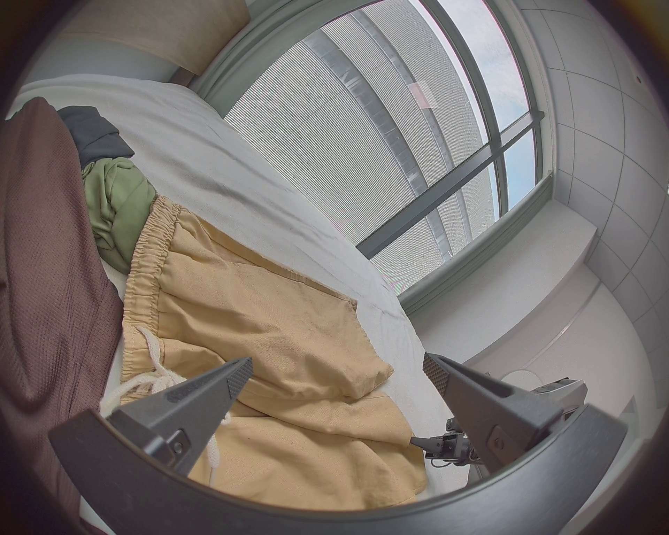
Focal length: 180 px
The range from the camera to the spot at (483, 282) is 5.1 feet.
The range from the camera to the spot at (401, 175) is 3.8 feet.
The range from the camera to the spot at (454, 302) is 5.6 feet.
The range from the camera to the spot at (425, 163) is 3.6 feet.
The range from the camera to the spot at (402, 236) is 4.7 feet.
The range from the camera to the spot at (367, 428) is 0.6 feet.
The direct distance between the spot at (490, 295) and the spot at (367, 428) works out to 6.7 feet.
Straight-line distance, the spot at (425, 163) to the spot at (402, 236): 1.9 feet.
